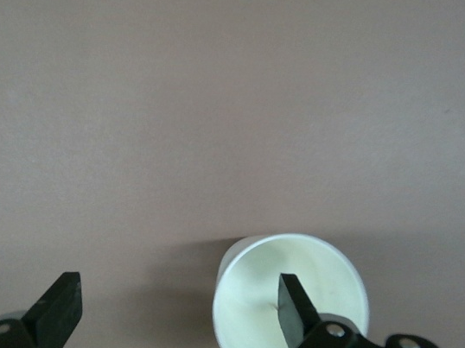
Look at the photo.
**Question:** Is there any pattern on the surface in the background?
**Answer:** No, it looks plain, with no obvious pattern.

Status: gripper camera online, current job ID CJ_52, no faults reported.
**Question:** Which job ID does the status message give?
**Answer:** CJ_52

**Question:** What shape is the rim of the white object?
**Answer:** The rim is round.

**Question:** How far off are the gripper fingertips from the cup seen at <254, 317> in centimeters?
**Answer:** About 10.2 cm.

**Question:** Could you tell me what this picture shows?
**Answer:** A white cup-like container sits on a plain greyish-brown surface, with the dark fingers of a gripper reaching in from the bottom edge, one of them in front of the container.

